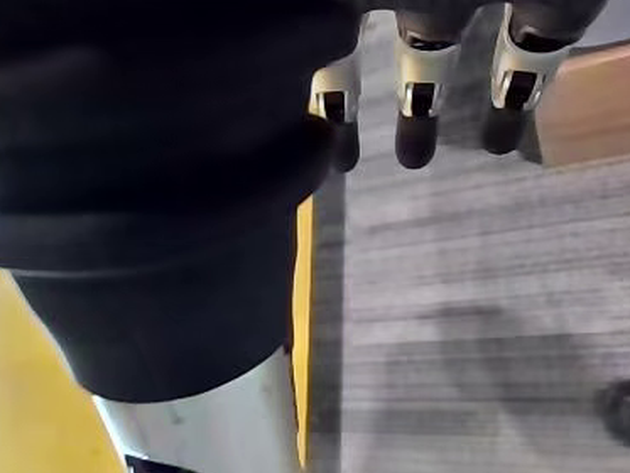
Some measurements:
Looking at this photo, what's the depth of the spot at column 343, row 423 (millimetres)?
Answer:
Approximately 614 millimetres.
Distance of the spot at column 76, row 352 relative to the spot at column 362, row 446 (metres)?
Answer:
Approximately 0.597 metres.
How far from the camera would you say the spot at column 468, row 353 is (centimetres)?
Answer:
Approximately 57.2 centimetres.
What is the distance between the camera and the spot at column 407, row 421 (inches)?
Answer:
Approximately 22.8 inches.
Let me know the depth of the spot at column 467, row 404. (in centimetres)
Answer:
Approximately 55.6 centimetres.
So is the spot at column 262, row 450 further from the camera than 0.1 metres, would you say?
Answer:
No.
